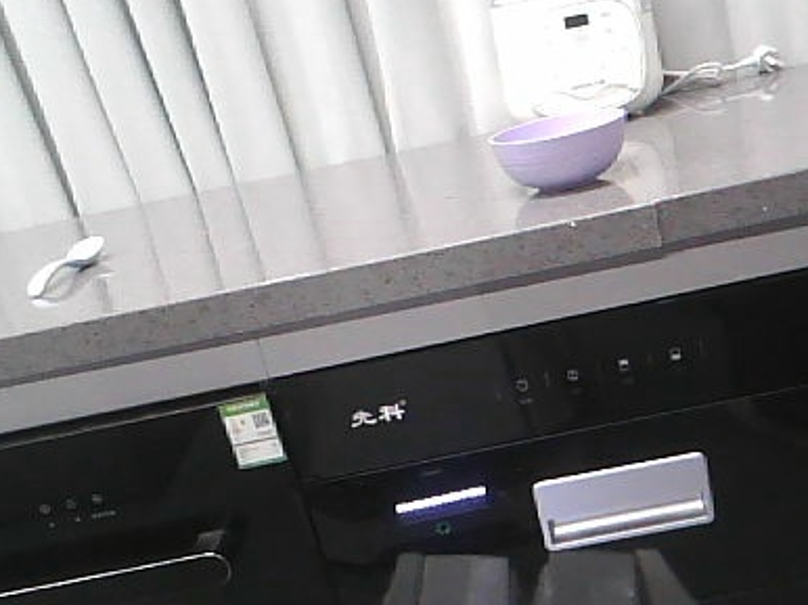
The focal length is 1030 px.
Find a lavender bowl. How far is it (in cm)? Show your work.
Location: (562, 151)
Edge pixels: (500, 163), (622, 141)
Size in pixels = √((622 - 500)² + (163 - 141)²) = 124 px
True size ≈ 11.6 cm
Depth = focal length × true size / size in pixels = 1030 × 11.6 / 124 = 96.4 cm
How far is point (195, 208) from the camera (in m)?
1.38
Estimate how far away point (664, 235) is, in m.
0.89
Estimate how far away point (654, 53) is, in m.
1.30
